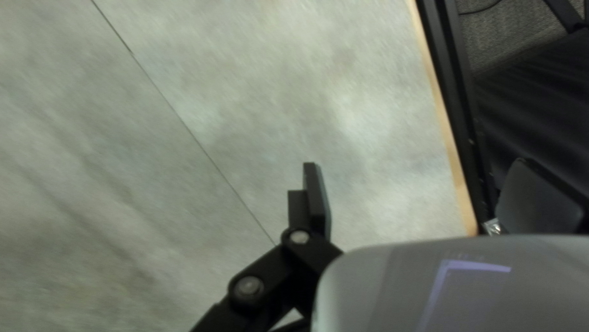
(1) In terms of distance from the camera, by what margin does point (132, 261) exceed point (55, 60) (cm)?
Solution: 8.9 cm.
(2) In terms of distance from the camera, by what margin does point (35, 214) exceed point (122, 49) (cm)?
Solution: 5.5 cm.
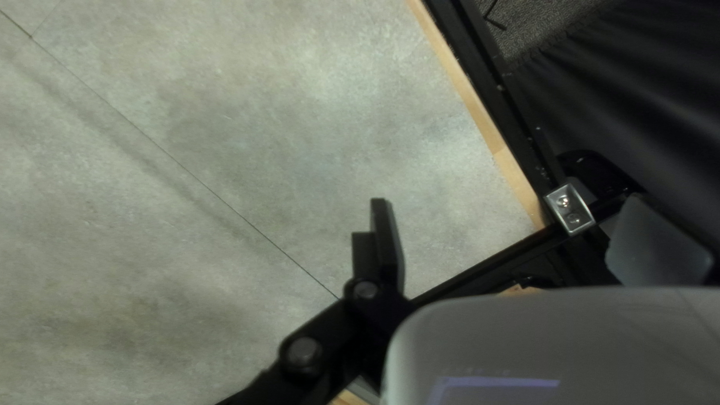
(3) In terms of distance from the camera, by what margin does point (108, 252) exceed point (502, 103) (cm)?
Solution: 4.5 cm.
(4) In terms of distance from the camera, by what margin does point (22, 217) exceed point (367, 93) (cm)?
Solution: 3.6 cm.
